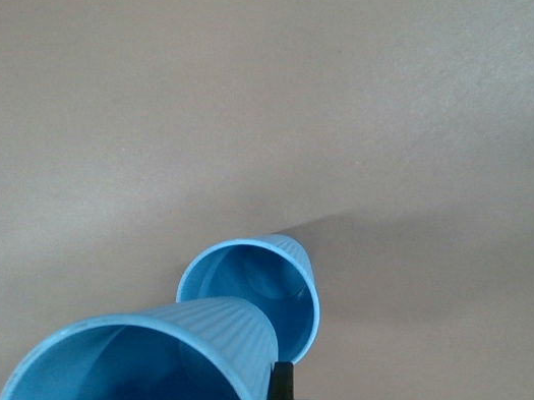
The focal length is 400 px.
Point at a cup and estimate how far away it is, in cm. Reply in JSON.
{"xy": [110, 373], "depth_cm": 16.2}
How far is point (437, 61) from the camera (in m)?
0.28
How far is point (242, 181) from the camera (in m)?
0.31
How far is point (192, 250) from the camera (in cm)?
32.9
